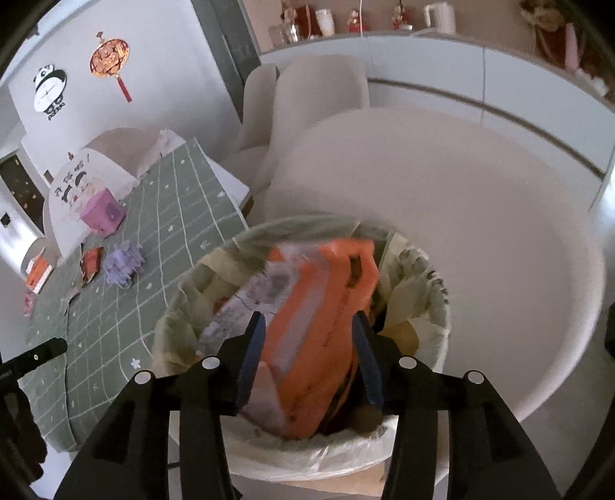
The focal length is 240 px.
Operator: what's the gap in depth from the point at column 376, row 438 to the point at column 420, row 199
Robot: approximately 8.3 centimetres
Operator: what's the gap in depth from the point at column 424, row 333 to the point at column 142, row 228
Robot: approximately 23.2 centimetres
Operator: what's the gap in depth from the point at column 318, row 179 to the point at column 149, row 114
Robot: approximately 120.3 centimetres
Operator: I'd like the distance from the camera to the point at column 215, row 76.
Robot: approximately 155.9 centimetres
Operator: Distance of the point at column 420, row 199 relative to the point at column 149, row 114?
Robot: approximately 227.0 centimetres
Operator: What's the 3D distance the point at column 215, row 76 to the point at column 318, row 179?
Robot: approximately 223.4 centimetres
